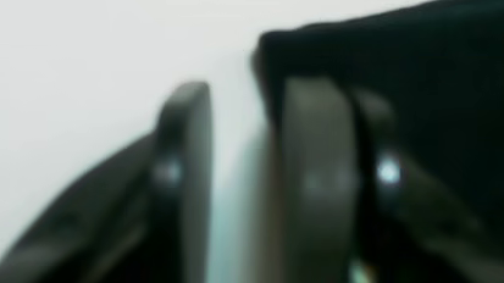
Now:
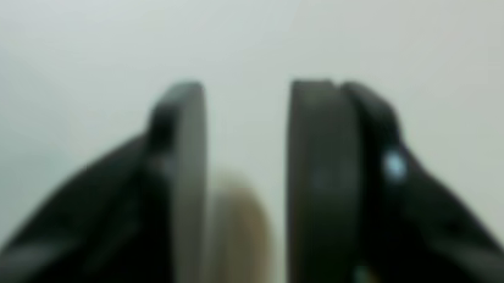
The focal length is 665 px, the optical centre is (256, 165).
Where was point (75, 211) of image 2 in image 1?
on the gripper
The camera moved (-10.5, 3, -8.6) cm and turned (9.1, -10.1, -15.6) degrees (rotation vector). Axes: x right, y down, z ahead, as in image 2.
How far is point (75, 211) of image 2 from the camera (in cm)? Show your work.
Match in image 1: it moves with the camera, so can't triangulate
Estimated depth ≈ 8.6 cm
